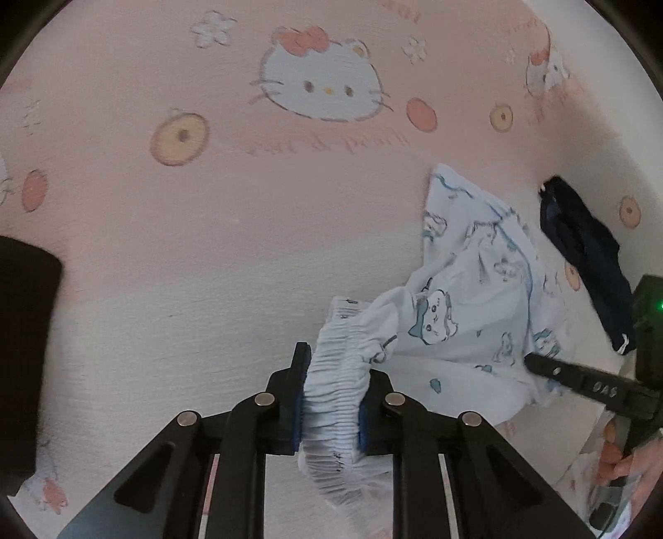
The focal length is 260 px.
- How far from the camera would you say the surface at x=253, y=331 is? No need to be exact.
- 0.18 metres
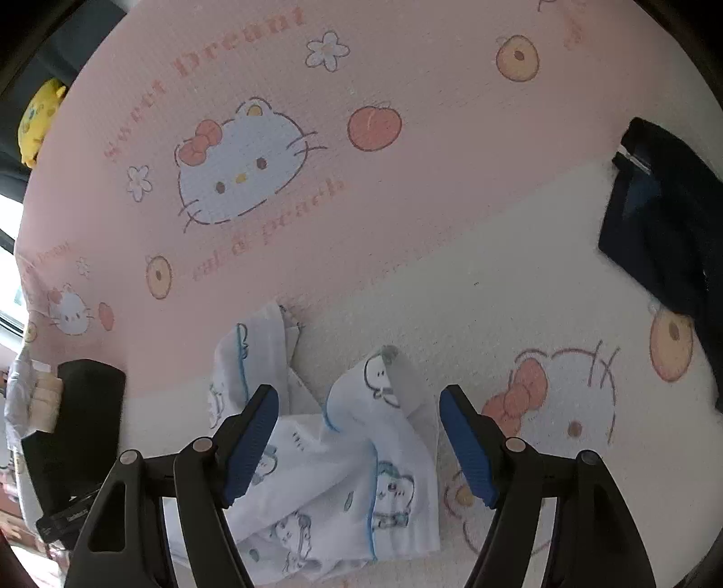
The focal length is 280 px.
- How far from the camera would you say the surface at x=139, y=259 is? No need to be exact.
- 0.30 metres
